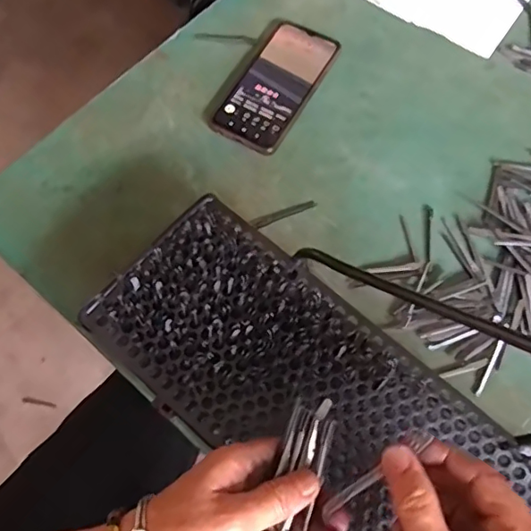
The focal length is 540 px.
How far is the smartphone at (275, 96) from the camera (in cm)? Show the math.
Edge pixels: (312, 30), (238, 142)
Actual size across the view ≈ 14.0 cm
Size in the image = √((312 - 238)² + (142 - 30)²) = 134 px
Depth = focal length × actual size / size in the image = 540 × 14.0 / 134 = 56.4 cm
